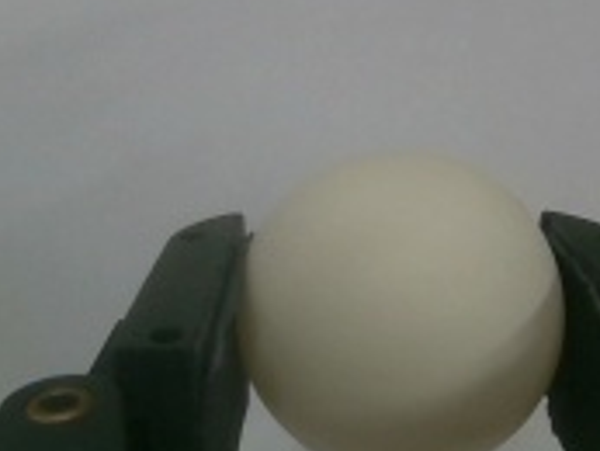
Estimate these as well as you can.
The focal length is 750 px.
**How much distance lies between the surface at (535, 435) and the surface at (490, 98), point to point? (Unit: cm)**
Roughly 11.0 cm.

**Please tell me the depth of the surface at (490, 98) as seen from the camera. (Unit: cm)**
I'd say 24.4 cm.

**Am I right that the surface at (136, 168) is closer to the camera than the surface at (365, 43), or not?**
yes

